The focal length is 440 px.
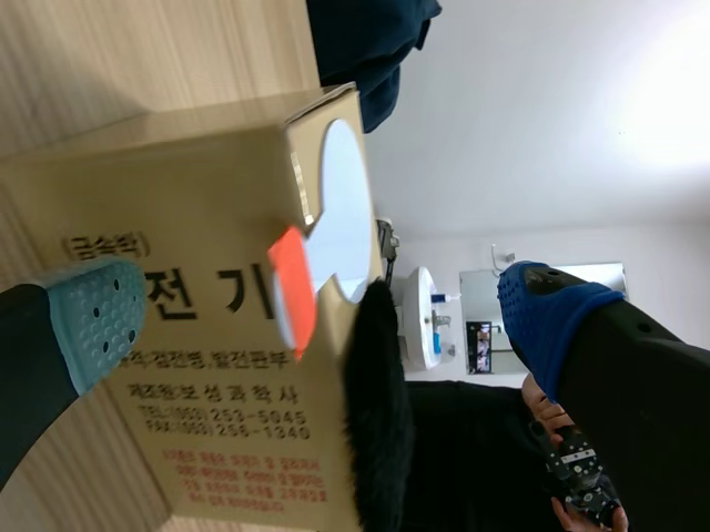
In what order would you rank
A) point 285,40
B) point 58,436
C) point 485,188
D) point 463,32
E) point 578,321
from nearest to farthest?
point 578,321 < point 58,436 < point 285,40 < point 463,32 < point 485,188

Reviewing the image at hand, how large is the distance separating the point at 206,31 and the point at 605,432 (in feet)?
0.990

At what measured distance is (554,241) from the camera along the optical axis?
96.31 inches

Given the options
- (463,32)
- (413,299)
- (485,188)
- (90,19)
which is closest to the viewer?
(90,19)

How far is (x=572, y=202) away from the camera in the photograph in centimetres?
208.7

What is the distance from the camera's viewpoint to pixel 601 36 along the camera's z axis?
45.37 inches

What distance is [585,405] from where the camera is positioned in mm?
87

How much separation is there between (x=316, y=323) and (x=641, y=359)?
9.5cm

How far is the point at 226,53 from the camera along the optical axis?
0.298 metres

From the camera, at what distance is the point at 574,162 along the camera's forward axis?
1.748 m

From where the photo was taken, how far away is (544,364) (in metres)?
0.097

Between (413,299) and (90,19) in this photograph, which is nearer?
(90,19)

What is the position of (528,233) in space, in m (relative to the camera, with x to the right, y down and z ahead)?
(0.957, -0.176, 2.485)

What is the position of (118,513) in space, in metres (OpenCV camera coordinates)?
(-0.105, 0.108, 0.184)

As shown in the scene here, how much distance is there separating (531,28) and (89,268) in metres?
1.318

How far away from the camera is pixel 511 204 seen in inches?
84.16

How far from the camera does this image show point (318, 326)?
0.144 m

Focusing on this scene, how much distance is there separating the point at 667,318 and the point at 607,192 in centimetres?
80.1

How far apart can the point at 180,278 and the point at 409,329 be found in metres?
2.095

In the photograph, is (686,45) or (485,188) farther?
(485,188)

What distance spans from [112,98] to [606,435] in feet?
0.731

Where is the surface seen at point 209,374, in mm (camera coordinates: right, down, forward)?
(-58, 42, 163)

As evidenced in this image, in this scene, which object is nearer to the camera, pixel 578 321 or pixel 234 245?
pixel 578 321
